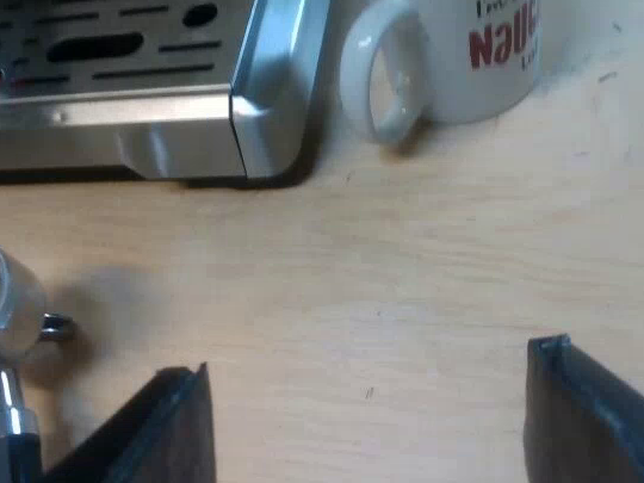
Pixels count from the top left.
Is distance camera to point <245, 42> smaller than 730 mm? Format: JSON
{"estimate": true}

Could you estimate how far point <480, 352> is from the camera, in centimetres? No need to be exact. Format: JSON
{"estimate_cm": 30}

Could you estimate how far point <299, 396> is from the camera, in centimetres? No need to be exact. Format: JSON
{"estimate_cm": 31}

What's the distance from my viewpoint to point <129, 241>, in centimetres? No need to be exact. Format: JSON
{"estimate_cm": 39}

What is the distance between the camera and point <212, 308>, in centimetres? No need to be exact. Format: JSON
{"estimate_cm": 35}

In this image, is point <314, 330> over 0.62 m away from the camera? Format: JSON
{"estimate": false}

